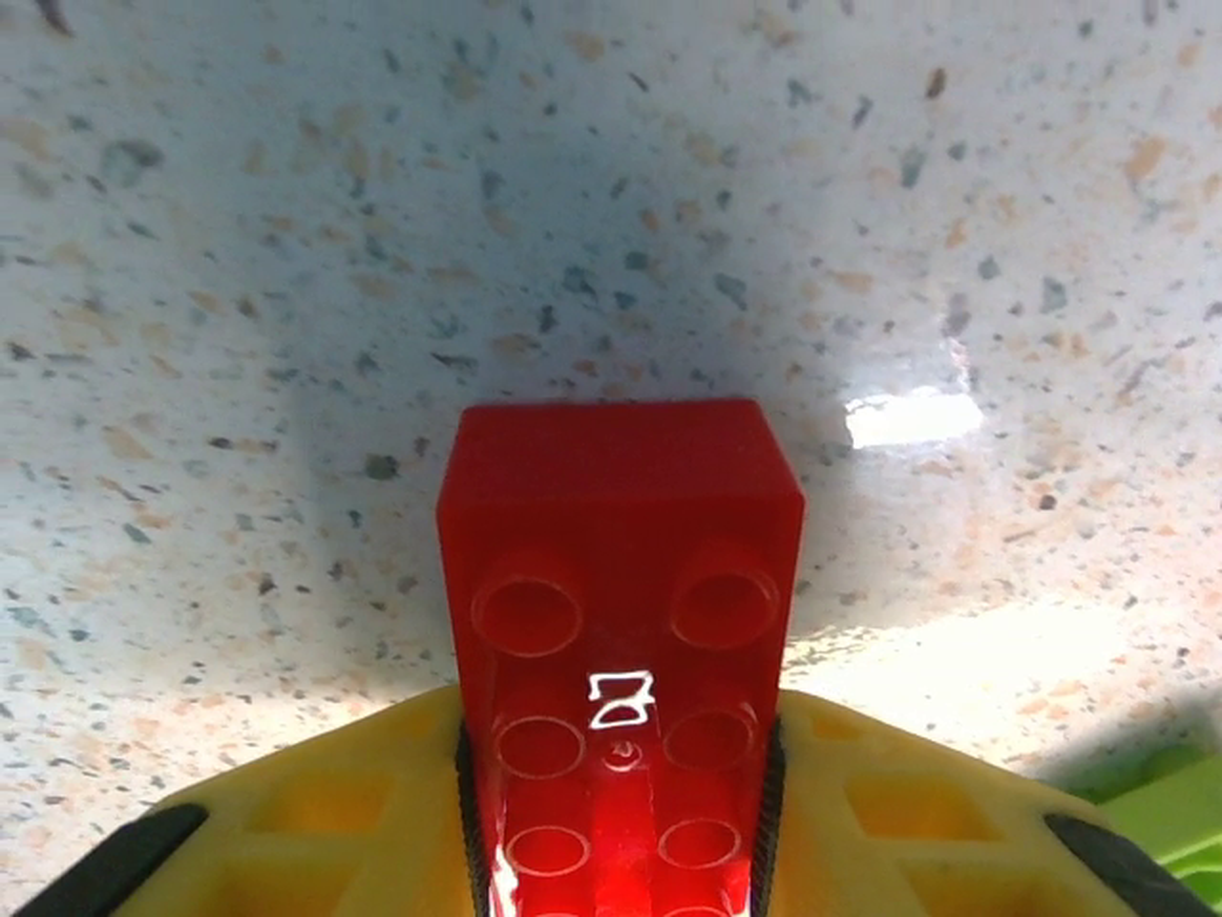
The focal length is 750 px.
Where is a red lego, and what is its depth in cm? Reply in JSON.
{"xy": [621, 535], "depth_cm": 6.5}
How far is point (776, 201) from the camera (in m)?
0.069
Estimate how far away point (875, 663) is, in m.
0.098
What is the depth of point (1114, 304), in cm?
7.5
